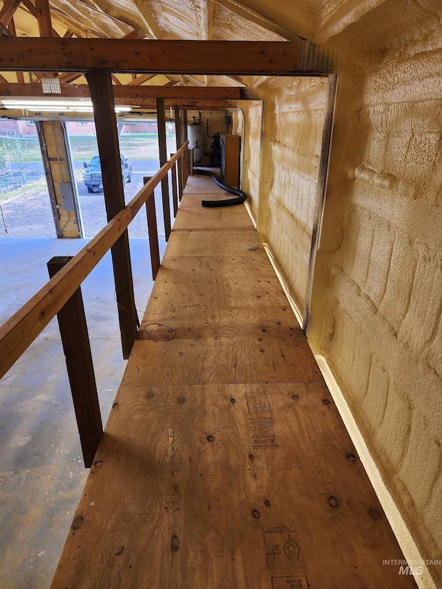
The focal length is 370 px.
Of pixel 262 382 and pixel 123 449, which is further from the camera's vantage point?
pixel 262 382

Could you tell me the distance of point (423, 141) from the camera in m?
1.32

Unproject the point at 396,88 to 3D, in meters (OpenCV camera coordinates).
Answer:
(0.72, -0.84, 1.51)

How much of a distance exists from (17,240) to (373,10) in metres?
13.5

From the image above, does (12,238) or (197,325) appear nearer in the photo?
(197,325)

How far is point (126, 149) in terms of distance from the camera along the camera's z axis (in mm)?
31359

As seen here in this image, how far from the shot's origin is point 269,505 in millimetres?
1326

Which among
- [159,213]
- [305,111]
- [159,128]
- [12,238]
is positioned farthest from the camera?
[159,213]

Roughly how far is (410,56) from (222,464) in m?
1.74

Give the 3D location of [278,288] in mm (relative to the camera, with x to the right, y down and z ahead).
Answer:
(481, -52, 3082)

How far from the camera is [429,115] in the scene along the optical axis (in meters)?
1.28

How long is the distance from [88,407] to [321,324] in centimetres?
153

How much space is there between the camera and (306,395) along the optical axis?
6.10 feet

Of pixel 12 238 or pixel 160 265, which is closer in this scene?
pixel 160 265

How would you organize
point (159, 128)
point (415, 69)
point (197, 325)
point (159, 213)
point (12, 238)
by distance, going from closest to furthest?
point (415, 69) < point (197, 325) < point (159, 128) < point (12, 238) < point (159, 213)

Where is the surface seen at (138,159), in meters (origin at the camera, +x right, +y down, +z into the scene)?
(-6.87, -11.27, 30.75)

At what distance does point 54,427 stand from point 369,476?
434 cm

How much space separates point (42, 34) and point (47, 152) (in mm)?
9216

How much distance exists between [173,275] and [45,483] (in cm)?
282

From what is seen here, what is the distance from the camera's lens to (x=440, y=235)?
1.21 metres

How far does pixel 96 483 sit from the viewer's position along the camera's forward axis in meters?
1.38

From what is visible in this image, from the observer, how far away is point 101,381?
5.80 m

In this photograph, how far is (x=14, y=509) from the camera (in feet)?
12.3
